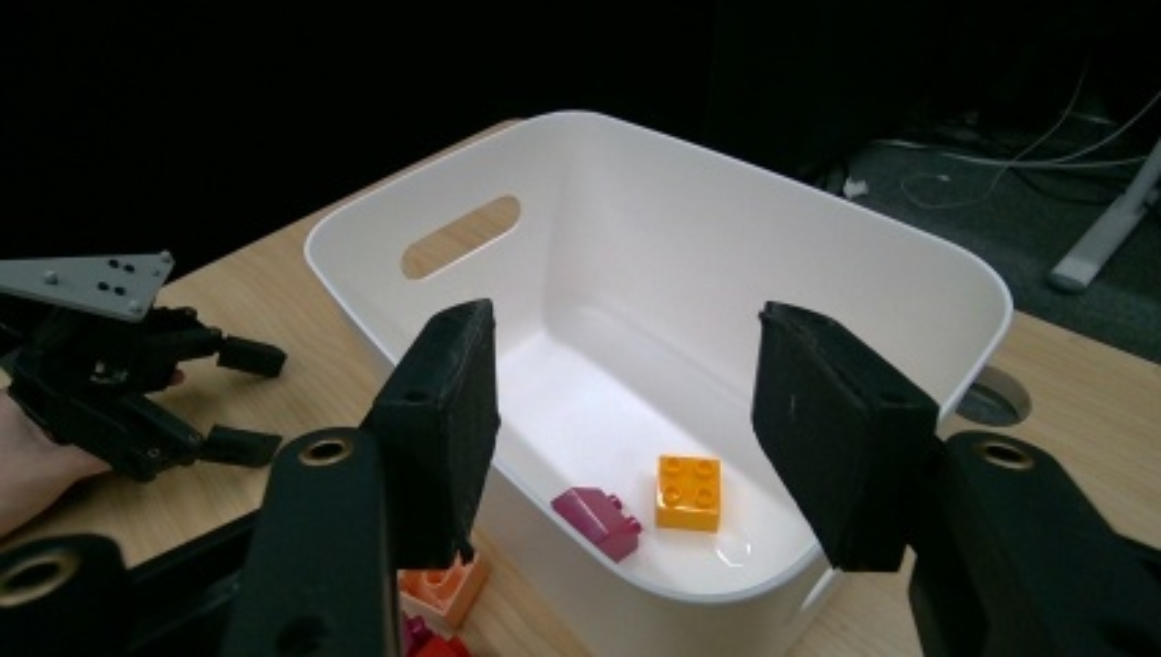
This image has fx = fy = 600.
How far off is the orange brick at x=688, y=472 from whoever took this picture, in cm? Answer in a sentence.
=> The distance from the camera to the orange brick at x=688, y=472 is 30.4 cm.
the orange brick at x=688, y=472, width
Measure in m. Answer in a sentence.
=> The width across the orange brick at x=688, y=472 works out to 0.029 m.
